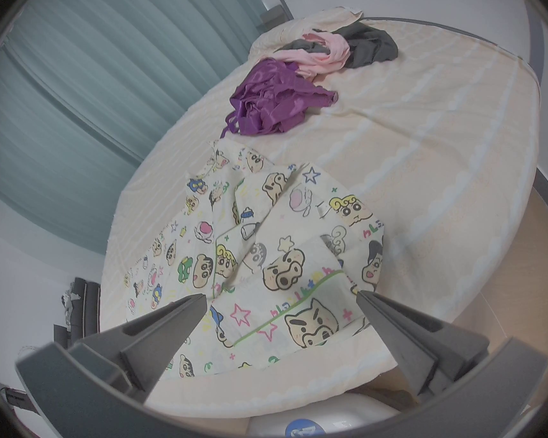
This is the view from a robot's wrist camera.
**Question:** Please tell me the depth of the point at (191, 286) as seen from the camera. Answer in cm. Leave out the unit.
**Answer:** 24.0

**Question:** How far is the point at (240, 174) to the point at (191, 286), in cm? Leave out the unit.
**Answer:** 20.3

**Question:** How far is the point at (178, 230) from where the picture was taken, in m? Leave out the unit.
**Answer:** 0.334

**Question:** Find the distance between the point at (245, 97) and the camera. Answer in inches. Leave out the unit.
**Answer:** 13.1

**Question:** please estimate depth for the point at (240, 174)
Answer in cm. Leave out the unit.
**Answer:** 28.0

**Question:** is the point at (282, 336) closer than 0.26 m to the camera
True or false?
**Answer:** true

